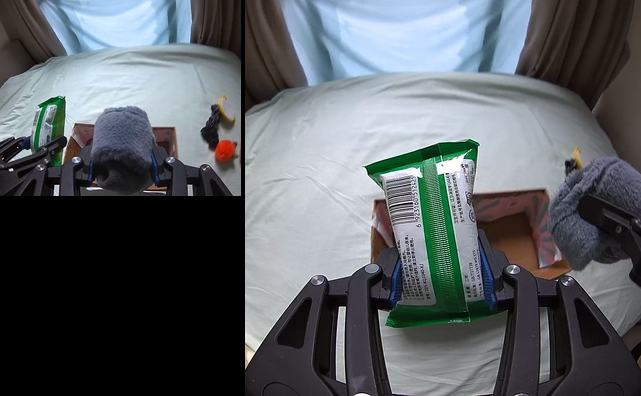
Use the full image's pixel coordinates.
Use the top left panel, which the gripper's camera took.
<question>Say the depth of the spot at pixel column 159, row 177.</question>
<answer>Looks like 61 mm.</answer>
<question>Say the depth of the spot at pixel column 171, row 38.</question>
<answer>Looks like 892 mm.</answer>
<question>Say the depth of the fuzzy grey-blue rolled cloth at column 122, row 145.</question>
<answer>Looks like 78 mm.</answer>
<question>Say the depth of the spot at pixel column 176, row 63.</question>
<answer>Looks like 598 mm.</answer>
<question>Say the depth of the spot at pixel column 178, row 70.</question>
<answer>Looks like 567 mm.</answer>
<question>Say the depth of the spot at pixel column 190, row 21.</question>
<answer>Looks like 699 mm.</answer>
